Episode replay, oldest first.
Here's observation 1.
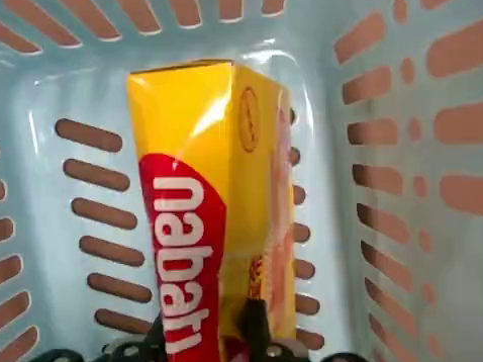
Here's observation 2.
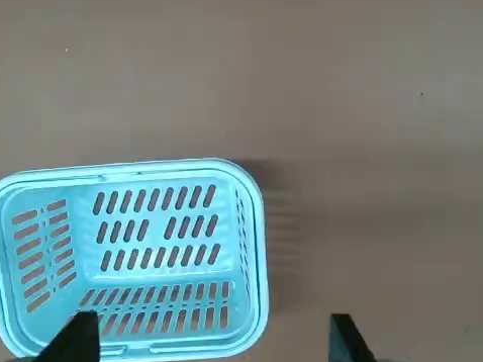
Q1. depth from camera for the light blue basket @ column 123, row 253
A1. 62.5 cm

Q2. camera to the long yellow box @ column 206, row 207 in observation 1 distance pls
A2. 9.4 cm

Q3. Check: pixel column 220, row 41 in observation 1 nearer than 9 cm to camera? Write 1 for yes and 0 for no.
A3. 0

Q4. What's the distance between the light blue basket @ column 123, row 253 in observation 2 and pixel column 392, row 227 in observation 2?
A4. 43.2 cm

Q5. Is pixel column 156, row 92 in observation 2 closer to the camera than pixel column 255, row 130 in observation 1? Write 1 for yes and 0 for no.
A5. 0

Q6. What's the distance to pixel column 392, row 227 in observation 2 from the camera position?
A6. 62.4 cm

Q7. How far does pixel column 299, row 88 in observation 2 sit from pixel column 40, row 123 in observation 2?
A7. 39.9 cm

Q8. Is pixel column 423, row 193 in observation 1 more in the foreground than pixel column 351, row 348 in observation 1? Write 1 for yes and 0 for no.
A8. 1

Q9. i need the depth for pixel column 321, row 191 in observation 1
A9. 21.7 cm

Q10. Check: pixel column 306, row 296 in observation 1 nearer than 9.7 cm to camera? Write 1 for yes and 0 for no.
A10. 0

